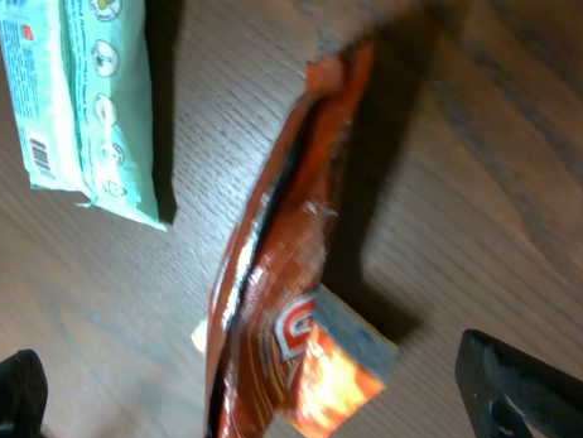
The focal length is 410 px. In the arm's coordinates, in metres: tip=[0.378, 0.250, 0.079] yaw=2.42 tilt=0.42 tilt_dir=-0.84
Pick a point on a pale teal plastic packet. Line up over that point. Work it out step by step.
Pale teal plastic packet: pixel (72, 39)
Going straight down, the gripper lands at: (297, 283)
Error right in the image ≈ -0.098 m
Error up in the image ≈ 0.075 m
Image right, in the arm's axes = (cos(yaw), sin(yaw)) = (cos(2.42), sin(2.42)) = (-0.751, 0.661)
Image up, in the arm's axes = (-sin(yaw), cos(yaw)) = (-0.661, -0.751)
Move = error right × image right + error up × image up = -0.098 × (-0.751, 0.661) + 0.075 × (-0.661, -0.751) = (0.024, -0.121) m
New position = tip + move = (0.378, 0.250) + (0.024, -0.121) = (0.402, 0.129) m
Length of the move = √(0.024² + (-0.121)²) = 0.123 m
Lined up before moving (within 0.02 m)? 0.123 ≥ 0.02, so no
